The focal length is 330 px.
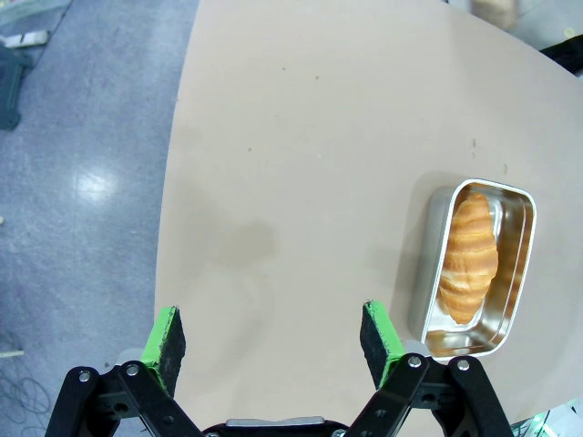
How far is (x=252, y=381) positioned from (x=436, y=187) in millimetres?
291

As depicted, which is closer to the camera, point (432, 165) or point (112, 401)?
point (112, 401)

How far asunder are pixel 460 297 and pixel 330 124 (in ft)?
0.736

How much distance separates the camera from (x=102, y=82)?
1.013 meters

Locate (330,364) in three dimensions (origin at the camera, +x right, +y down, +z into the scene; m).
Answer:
(0.043, 0.157, 0.343)

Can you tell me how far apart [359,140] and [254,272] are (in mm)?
164

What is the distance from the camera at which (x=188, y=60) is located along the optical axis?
279 millimetres

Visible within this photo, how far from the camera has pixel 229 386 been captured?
0.332 meters

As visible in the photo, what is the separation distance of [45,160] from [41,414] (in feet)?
4.416

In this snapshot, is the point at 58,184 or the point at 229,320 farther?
the point at 58,184

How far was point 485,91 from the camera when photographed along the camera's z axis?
321 mm

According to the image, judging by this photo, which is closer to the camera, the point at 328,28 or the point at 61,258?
the point at 328,28

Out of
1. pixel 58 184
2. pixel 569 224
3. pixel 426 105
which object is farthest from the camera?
pixel 58 184

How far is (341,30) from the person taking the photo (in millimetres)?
293

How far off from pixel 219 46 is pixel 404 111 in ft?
0.641

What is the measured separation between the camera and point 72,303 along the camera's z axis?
1.098 metres

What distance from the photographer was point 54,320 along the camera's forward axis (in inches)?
43.43

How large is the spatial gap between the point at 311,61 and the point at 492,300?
34.0cm

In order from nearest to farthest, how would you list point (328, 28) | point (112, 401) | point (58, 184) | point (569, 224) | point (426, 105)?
point (112, 401), point (328, 28), point (426, 105), point (569, 224), point (58, 184)

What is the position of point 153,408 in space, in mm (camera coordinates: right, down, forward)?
(-37, 49, 73)

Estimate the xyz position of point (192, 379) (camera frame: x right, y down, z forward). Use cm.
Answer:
(-10.9, 17.2, 32.6)

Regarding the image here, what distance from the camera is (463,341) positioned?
1.137 ft

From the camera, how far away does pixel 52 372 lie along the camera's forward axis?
3.750 ft
